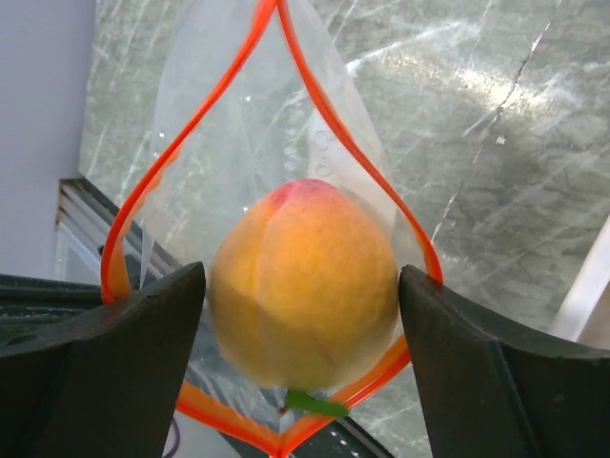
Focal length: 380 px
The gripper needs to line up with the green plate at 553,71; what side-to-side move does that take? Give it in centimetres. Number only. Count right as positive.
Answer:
No green plate in view.
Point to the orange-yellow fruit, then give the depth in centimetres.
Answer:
305,316, 12.4 cm
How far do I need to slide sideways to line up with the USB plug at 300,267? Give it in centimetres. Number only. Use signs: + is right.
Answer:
Not visible.
